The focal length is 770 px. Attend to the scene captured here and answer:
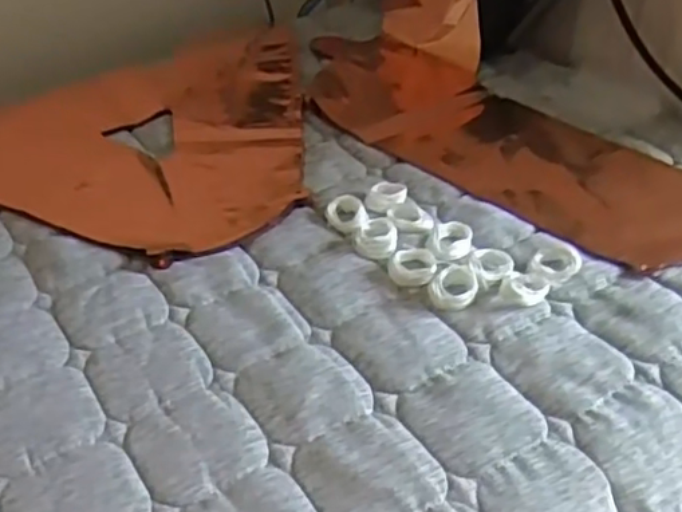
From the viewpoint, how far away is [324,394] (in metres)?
0.417

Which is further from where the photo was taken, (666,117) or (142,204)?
(666,117)

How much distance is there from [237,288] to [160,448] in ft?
0.414

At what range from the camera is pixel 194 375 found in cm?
43.6

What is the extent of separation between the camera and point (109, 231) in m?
0.533

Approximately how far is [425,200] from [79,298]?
250 mm

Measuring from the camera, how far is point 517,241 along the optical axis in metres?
0.517

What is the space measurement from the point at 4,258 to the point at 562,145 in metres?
0.428

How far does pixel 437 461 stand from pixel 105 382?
193 mm

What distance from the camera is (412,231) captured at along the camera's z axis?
51.5 centimetres

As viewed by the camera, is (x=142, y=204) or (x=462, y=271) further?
(x=142, y=204)

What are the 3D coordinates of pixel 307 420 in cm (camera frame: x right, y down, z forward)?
(-1.8, 8.7, 40.7)

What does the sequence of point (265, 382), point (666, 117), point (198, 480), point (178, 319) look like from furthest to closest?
point (666, 117), point (178, 319), point (265, 382), point (198, 480)

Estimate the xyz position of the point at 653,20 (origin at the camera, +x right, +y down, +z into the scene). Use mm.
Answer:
(247, -186, 614)

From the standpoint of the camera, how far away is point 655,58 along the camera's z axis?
2.031ft

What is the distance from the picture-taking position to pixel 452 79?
73.9cm

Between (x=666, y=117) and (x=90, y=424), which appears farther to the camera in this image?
(x=666, y=117)

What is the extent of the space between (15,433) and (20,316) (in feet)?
0.320

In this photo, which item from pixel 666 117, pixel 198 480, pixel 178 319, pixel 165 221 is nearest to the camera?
pixel 198 480

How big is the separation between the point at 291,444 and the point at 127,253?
0.663 feet

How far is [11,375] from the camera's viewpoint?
1.444ft

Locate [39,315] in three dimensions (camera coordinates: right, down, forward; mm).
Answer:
(-192, 38, 482)

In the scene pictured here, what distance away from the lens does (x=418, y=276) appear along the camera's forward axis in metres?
0.482
